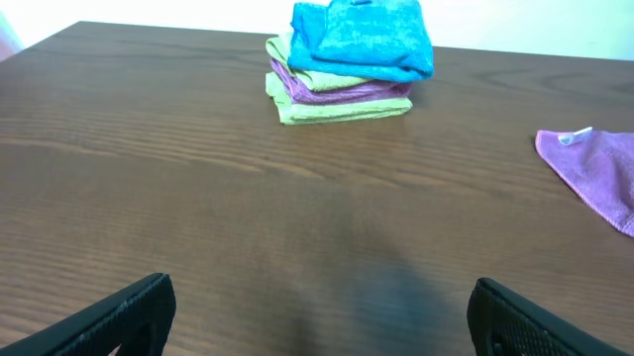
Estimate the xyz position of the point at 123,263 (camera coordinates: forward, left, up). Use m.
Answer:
(0.246, 0.151, -0.066)

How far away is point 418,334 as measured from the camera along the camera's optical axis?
21.4 centimetres

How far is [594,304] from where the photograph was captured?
23.1 cm

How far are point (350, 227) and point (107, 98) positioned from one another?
361mm

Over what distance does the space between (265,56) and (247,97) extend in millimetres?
123

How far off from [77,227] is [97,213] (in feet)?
0.061

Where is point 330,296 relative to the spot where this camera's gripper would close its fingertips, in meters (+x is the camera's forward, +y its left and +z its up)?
(0.136, -0.009, -0.051)

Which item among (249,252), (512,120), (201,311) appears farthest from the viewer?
(512,120)

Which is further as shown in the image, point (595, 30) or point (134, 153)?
point (595, 30)

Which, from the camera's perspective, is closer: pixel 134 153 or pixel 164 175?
pixel 164 175

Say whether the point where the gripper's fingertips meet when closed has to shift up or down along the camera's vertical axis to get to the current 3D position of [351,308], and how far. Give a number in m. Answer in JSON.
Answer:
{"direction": "down", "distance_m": 0.057}

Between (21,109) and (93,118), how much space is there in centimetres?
9.8

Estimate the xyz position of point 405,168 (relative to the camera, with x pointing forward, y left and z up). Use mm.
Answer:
(329, -88, 10)

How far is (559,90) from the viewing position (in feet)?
1.479

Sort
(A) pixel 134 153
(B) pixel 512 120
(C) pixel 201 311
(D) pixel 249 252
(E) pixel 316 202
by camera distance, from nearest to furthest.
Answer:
(C) pixel 201 311 → (D) pixel 249 252 → (E) pixel 316 202 → (A) pixel 134 153 → (B) pixel 512 120

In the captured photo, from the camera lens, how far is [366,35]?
0.332m

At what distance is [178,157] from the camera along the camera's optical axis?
1.096ft

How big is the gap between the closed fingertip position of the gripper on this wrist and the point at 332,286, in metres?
0.149

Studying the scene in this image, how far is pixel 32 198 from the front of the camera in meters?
0.291

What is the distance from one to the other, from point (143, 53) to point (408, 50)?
1.378ft

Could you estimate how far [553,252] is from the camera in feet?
0.854

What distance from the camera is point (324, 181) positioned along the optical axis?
0.313 meters

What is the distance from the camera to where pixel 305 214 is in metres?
0.285

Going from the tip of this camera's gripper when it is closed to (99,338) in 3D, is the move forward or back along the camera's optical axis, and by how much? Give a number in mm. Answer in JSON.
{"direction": "back", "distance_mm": 30}

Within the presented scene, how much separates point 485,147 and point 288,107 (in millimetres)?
224

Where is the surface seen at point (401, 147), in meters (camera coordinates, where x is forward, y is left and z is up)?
(0.352, -0.090, 0.034)

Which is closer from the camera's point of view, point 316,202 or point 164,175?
point 316,202
